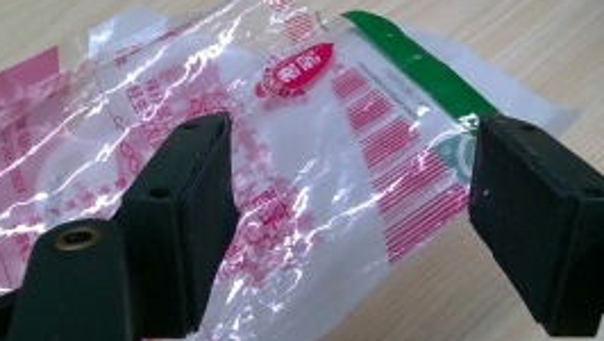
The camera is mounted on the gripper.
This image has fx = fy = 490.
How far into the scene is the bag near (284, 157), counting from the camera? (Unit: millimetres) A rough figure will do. 147
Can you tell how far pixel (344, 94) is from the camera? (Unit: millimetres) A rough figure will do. 150
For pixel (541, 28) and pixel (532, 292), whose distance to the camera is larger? pixel (541, 28)
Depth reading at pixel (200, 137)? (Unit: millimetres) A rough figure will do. 92
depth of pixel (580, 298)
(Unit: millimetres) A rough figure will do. 74
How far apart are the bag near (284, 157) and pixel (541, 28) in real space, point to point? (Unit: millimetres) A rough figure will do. 135
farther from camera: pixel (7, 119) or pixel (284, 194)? pixel (7, 119)
